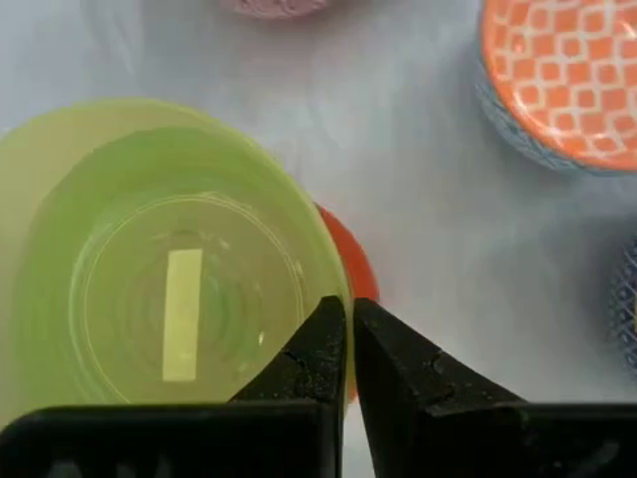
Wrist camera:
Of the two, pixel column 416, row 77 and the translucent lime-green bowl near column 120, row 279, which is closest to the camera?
the translucent lime-green bowl near column 120, row 279
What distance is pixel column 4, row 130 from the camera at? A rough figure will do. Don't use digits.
twenty-six centimetres
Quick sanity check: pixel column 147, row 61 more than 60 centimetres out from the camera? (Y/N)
N
